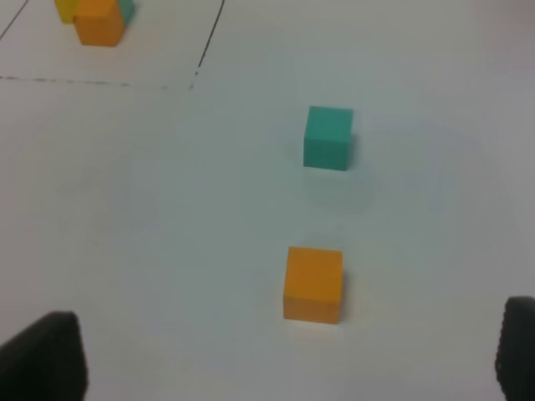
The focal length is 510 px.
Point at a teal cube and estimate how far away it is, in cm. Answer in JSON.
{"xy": [328, 138], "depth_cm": 44.1}
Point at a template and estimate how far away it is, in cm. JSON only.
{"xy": [96, 17], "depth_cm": 55.6}
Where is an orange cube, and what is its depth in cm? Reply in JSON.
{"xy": [313, 285], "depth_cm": 35.6}
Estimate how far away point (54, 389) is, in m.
0.105
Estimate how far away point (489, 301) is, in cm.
38.7
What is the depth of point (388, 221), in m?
0.432
